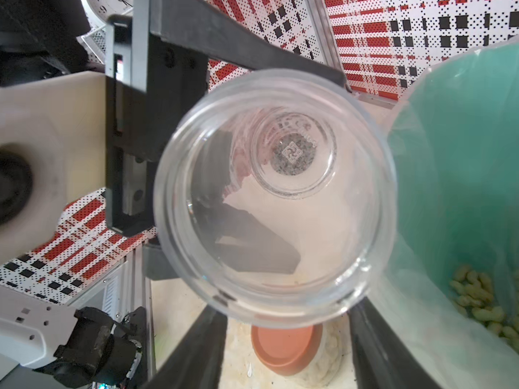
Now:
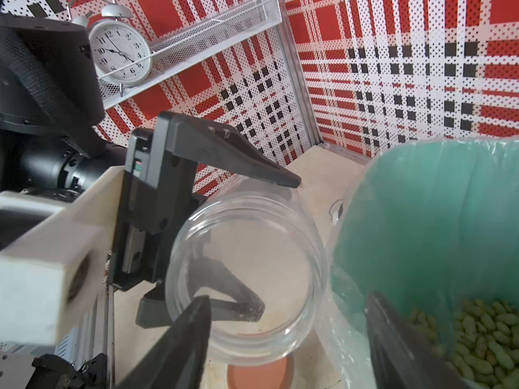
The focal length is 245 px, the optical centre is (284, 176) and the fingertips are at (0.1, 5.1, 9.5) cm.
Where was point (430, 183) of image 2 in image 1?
[501, 101]
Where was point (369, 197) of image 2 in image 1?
[413, 127]
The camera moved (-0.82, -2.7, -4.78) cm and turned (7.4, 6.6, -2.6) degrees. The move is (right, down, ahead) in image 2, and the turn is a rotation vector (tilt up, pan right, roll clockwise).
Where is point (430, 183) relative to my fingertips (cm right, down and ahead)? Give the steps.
Match in image 1: (501, 101)
Lens distortion: small, but non-square pixels can throw off triangulation
Depth ≈ 29.3 cm
Right of the camera = (x - centre x) · depth / focal length = (430 - 284) · 29.3 / 245 = 17.5 cm
Down from the camera = (y - centre y) · depth / focal length = (183 - 176) · 29.3 / 245 = 0.8 cm
From the fingertips = (right, down, depth) - fingertips = (17.5, 0.8, 29.3) - (0.1, 5.1, 9.5) = (17.4, -4.3, 19.8) cm
Between the fingers? no
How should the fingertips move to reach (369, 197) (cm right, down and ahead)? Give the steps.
Match in image 1: (413, 127)
Lens distortion: small, but non-square pixels can throw off triangulation
Depth ≈ 26.1 cm
Right of the camera = (x - centre x) · depth / focal length = (369 - 284) · 26.1 / 245 = 9.1 cm
Down from the camera = (y - centre y) · depth / focal length = (197 - 176) · 26.1 / 245 = 2.2 cm
From the fingertips = (right, down, depth) - fingertips = (9.1, 2.2, 26.1) - (0.1, 5.1, 9.5) = (9.0, -2.9, 16.6) cm
Between the fingers? no
